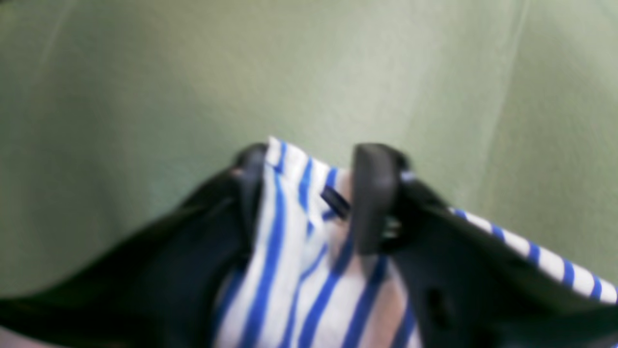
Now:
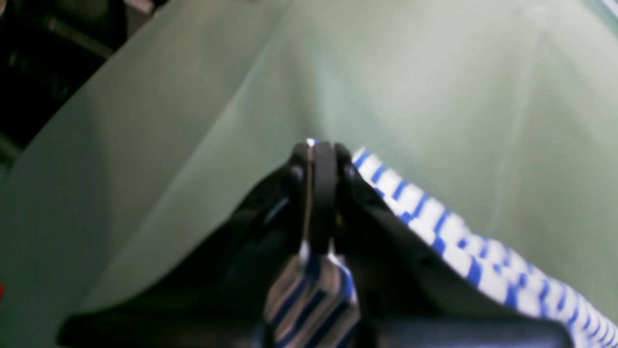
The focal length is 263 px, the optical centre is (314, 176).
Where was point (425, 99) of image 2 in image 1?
[321, 104]
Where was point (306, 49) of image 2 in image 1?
[120, 61]
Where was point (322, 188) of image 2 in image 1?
moved
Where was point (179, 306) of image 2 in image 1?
on the gripper
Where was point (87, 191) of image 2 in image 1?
out of view
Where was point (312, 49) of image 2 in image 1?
[129, 59]
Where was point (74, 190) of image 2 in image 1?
out of view
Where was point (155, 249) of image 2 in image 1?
out of view
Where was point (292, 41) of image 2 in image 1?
[98, 53]
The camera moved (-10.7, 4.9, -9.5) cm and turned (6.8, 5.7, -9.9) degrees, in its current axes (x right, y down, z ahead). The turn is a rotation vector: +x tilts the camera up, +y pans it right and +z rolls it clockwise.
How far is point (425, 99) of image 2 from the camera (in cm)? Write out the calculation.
Same point in image 1: (321, 104)
Lens distortion: small
Corrected for the turn = (321, 104) rotated by (-6.8, -5.7, 9.9) degrees = (304, 136)
Parallax in x = 304 - 425 = -121 px
Pixels from centre = 304 - 314 = -10 px
Depth = (focal length * move right - pixels from centre * move ahead) / parallax = (263 * (-10.7) - (-10) * (-9.5)) / (-121) = (-2814.1 - 95) / (-121) = -2909.1 / (-121) = 24.0 cm
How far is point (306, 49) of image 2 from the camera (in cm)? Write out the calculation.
Same point in image 1: (120, 61)
Lens distortion: small
Corrected for the turn = (120, 61) rotated by (-6.8, -5.7, 9.9) degrees = (110, 55)
Parallax in x = 110 - 306 = -196 px
Pixels from centre = 110 - 314 = -204 px
Depth = (focal length * move right - pixels from centre * move ahead) / parallax = (263 * (-10.7) - (-204) * (-9.5)) / (-196) = (-2814.1 - 1938) / (-196) = -4752.1 / (-196) = 24.2 cm
